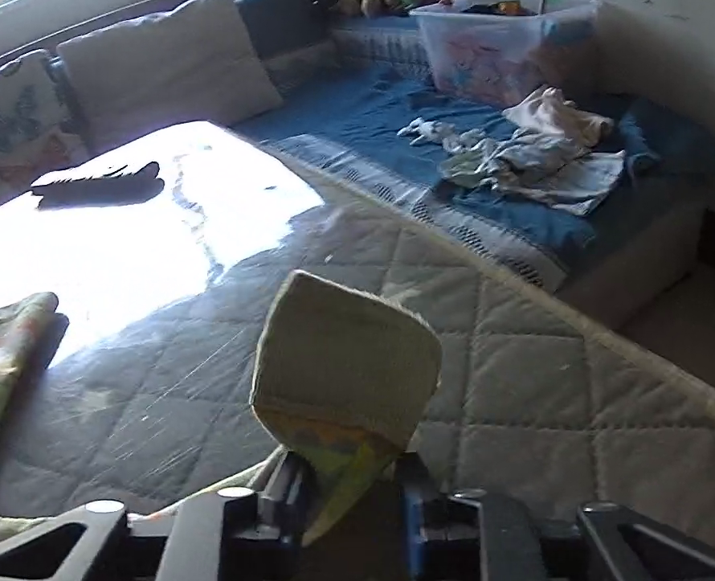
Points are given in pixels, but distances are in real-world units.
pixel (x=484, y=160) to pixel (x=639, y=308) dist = 0.469 m.
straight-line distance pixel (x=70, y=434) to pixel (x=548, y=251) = 0.797 m.
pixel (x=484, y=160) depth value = 1.128 m.
